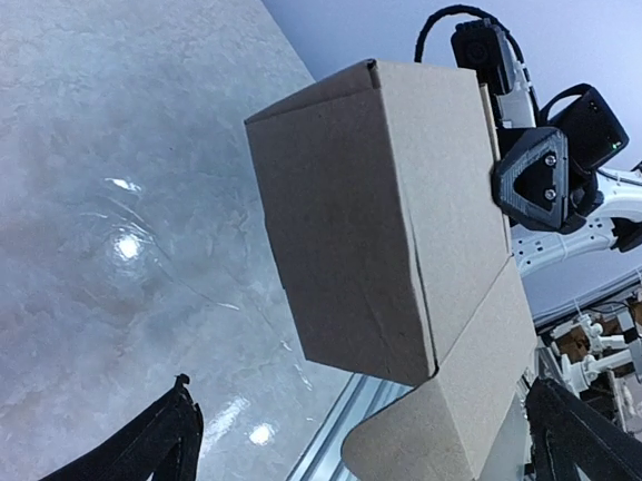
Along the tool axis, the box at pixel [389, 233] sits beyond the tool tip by 3.9 cm.
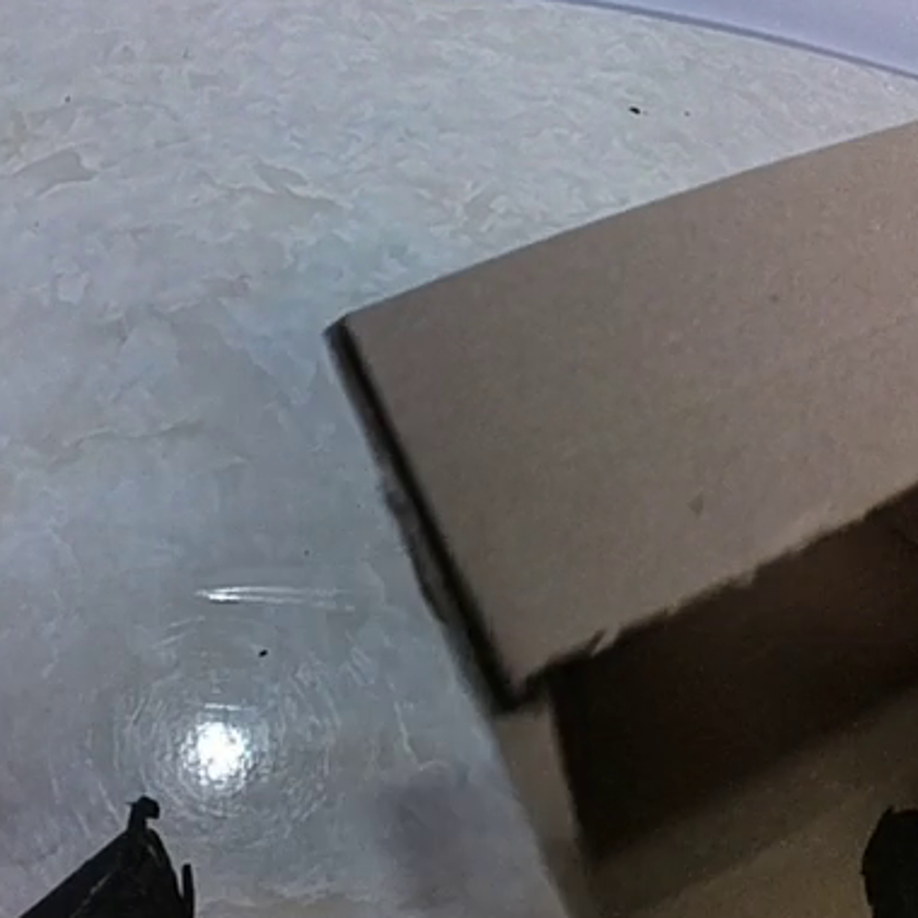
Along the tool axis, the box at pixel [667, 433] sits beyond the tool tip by 0.8 cm.
